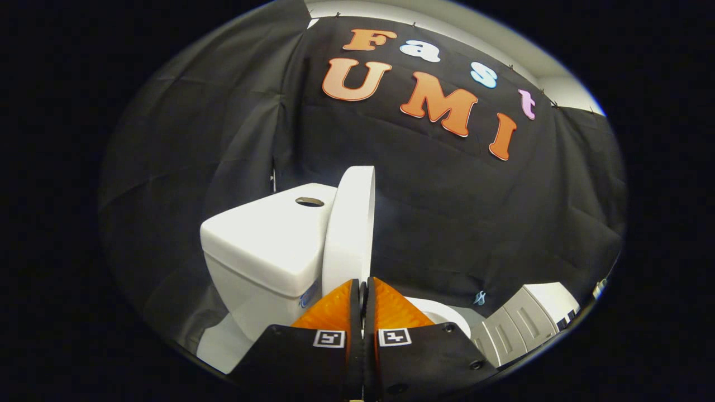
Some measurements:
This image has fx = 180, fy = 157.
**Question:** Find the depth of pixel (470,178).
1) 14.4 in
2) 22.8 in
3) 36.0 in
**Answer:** 3

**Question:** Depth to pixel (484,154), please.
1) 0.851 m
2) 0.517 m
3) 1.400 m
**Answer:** 1

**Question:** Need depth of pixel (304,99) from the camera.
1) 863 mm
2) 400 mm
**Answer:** 1

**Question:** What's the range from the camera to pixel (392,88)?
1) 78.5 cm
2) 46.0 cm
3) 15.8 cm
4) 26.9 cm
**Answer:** 1

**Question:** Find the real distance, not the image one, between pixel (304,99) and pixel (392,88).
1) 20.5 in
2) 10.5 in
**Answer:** 1

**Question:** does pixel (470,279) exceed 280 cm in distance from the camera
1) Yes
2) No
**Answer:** 2

